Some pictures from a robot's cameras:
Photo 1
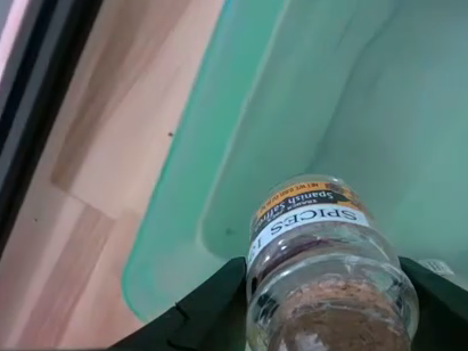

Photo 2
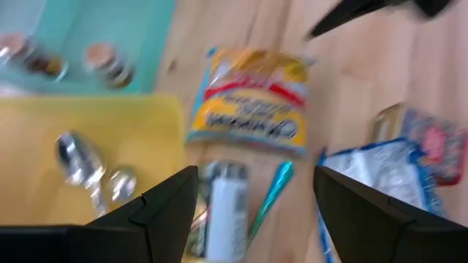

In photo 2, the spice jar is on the left.
